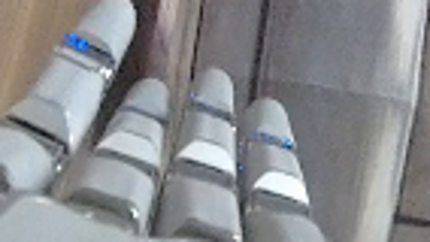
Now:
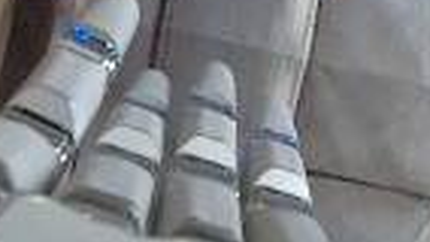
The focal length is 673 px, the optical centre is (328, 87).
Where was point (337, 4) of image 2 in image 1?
out of view
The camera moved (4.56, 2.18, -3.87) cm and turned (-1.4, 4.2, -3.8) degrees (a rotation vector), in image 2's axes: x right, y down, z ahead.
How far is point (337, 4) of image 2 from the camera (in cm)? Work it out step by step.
Match in image 1: out of view, so can't triangulate
Depth: about 55.0 cm
